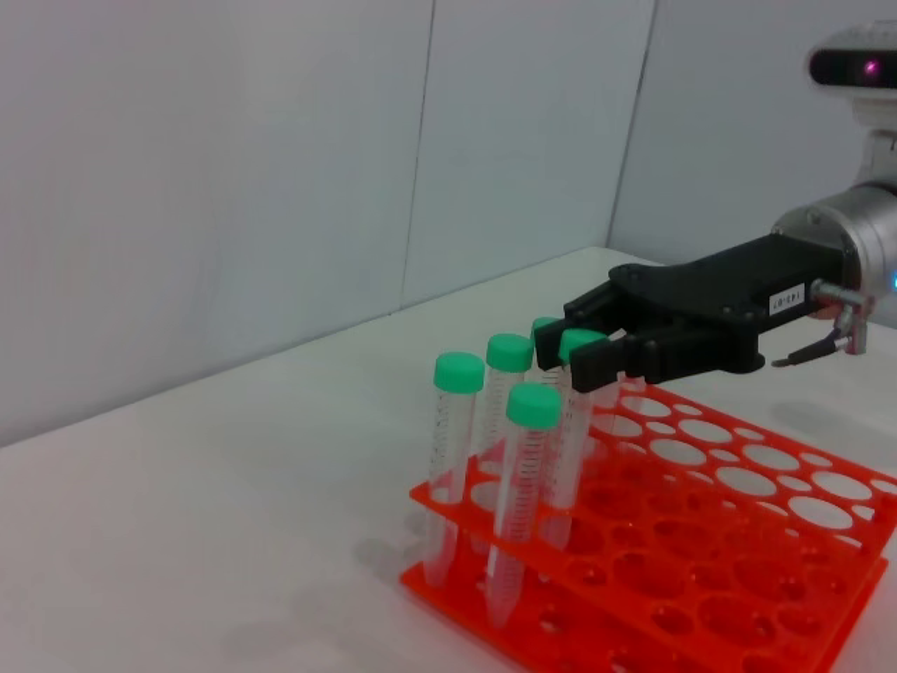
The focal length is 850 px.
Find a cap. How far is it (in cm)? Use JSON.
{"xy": [534, 403], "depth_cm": 31.7}
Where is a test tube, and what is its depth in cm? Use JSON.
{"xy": [459, 375], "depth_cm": 33.6}
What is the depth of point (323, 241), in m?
0.618
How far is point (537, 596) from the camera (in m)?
0.371
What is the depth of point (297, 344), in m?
0.632
